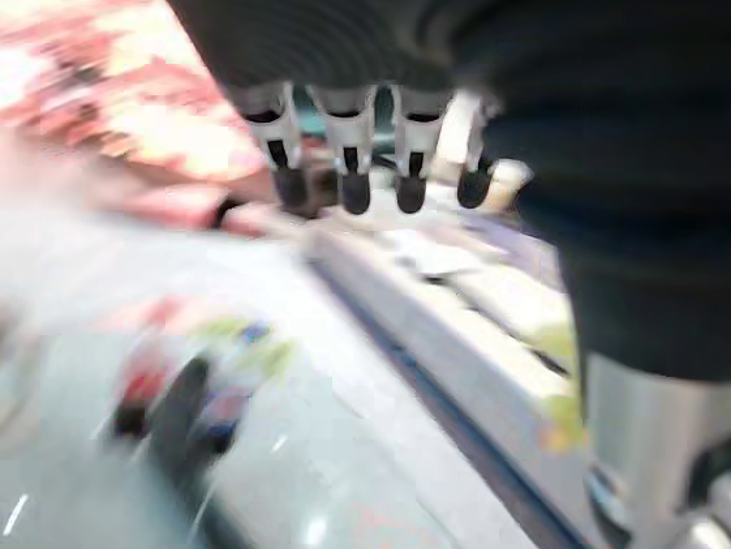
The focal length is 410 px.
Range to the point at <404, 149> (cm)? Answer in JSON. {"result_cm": 16.1}
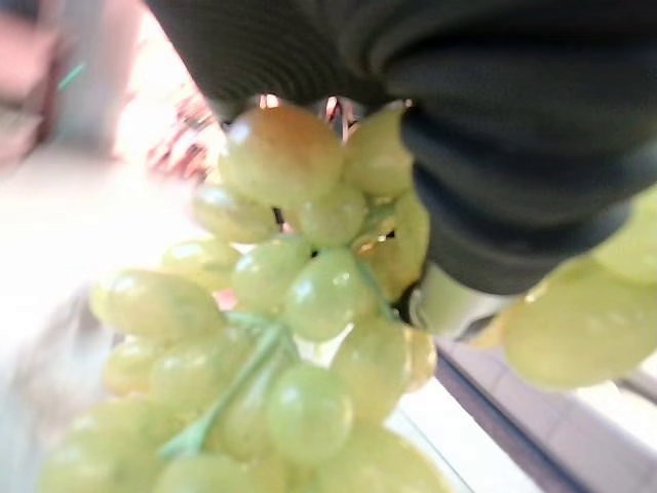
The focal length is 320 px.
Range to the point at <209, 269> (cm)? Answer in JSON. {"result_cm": 11.0}
